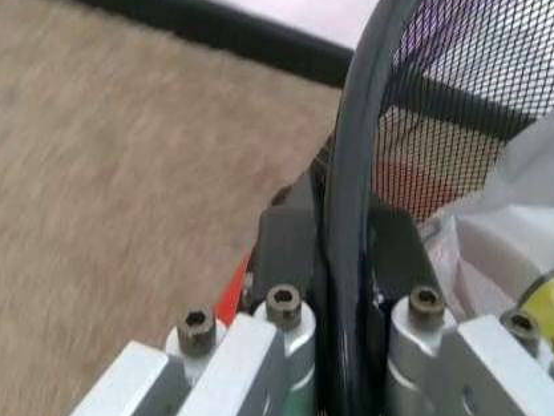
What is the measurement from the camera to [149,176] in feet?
1.31

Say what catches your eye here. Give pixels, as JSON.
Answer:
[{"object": "trash bin", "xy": [363, 223]}]

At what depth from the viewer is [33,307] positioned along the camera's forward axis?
334 mm

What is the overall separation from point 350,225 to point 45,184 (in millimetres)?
330

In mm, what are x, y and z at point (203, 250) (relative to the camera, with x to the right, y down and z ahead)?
(-66, 29, 403)

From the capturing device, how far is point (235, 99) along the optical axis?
45.9 cm

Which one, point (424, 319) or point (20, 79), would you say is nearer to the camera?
point (424, 319)

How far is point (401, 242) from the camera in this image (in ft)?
0.34

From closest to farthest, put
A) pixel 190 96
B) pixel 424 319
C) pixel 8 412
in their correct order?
pixel 424 319 → pixel 8 412 → pixel 190 96

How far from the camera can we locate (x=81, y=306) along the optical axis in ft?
1.14

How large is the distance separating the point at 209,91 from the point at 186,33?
4.9 cm

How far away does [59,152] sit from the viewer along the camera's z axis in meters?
0.37

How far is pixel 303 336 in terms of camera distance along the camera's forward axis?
88 mm

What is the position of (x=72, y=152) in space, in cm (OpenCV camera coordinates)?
(-17.5, -3.6, 37.5)

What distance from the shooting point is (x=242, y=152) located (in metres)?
0.45

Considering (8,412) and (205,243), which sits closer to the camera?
(8,412)

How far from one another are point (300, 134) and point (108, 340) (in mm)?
256
